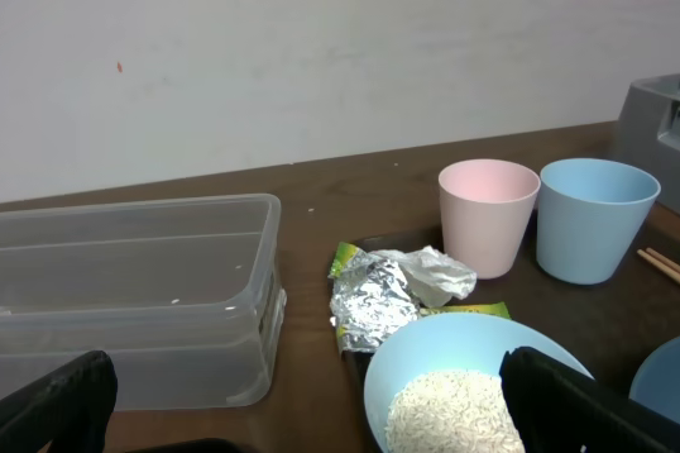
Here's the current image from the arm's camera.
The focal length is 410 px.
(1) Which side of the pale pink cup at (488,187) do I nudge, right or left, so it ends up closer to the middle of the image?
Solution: Right.
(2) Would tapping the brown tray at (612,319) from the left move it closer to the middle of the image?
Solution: No.
